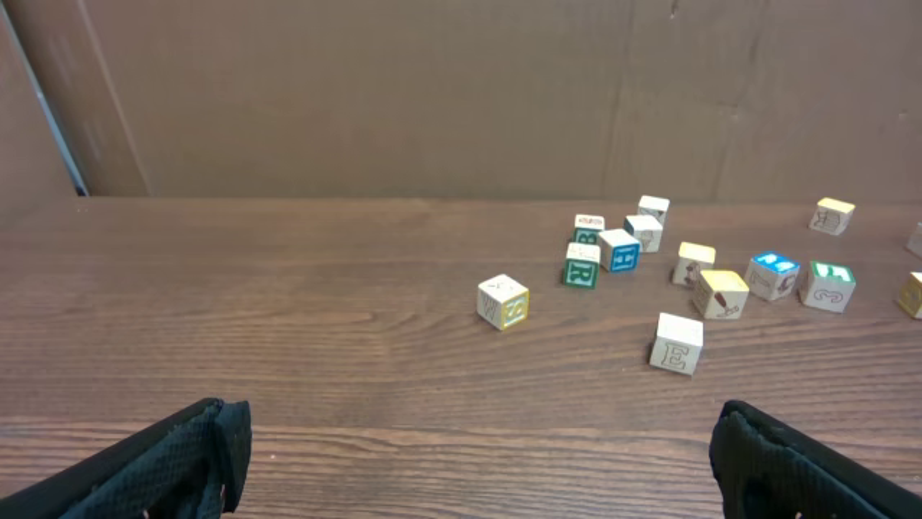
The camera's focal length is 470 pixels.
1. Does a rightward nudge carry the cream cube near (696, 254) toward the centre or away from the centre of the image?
away from the centre
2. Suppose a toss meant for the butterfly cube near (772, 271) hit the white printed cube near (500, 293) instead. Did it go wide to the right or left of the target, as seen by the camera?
left
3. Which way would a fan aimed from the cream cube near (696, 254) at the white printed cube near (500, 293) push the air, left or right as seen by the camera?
left
